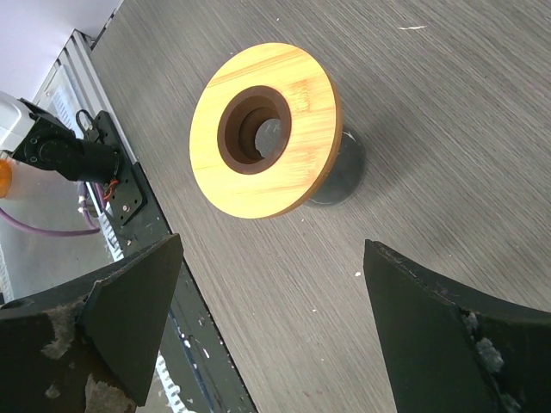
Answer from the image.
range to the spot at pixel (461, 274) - 28.1cm
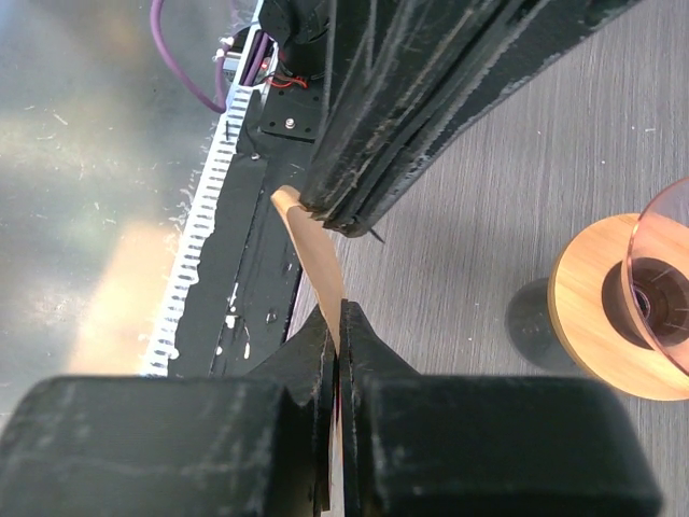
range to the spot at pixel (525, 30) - 8.6cm
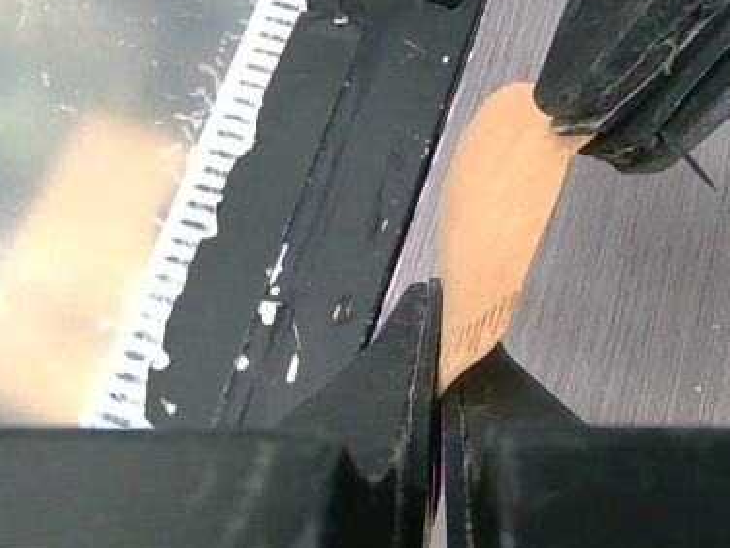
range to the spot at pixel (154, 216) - 43.7cm
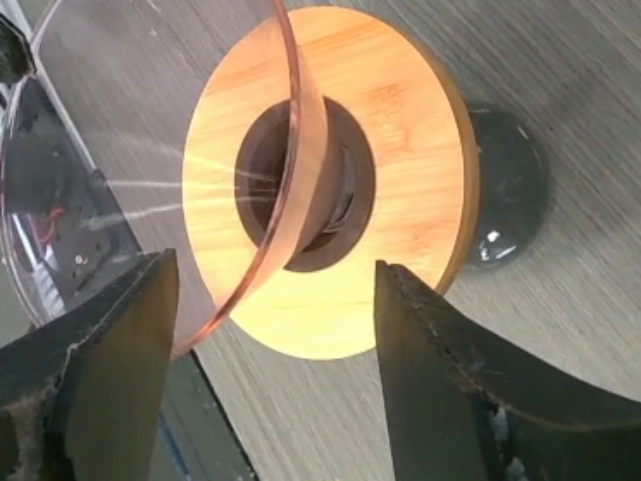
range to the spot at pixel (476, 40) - 33.7cm
